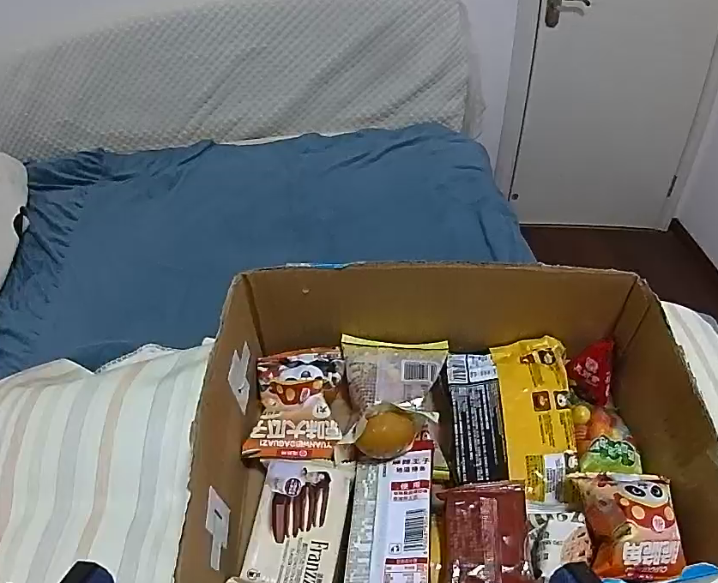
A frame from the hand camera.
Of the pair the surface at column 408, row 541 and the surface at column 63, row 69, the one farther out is the surface at column 63, row 69.
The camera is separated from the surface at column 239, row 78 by one hundred forty-three centimetres.
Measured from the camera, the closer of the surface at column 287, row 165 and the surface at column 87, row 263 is the surface at column 87, row 263.
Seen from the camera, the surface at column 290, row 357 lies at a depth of forty-three centimetres.
